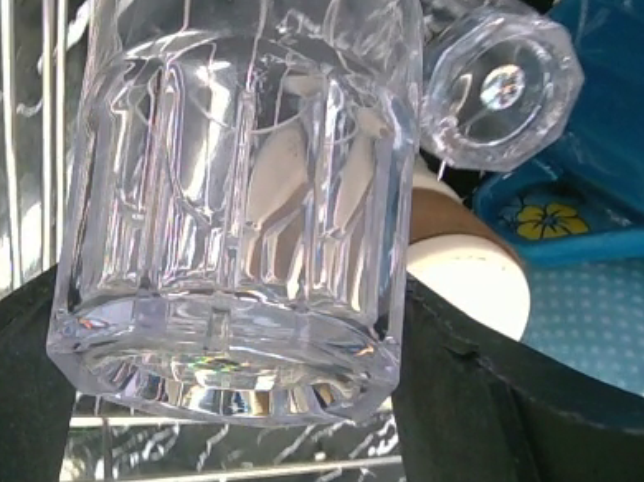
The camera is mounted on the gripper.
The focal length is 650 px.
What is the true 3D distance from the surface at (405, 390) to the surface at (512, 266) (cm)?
Somewhere around 9.7 centimetres.
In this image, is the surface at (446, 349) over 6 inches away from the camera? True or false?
false
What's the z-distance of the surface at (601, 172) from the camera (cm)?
The camera is 23.3 centimetres from the surface at (601, 172).
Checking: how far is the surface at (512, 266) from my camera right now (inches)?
Estimated at 8.2 inches.
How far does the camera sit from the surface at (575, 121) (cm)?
Roughly 23.9 centimetres from the viewpoint.
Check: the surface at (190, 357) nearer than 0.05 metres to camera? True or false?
false
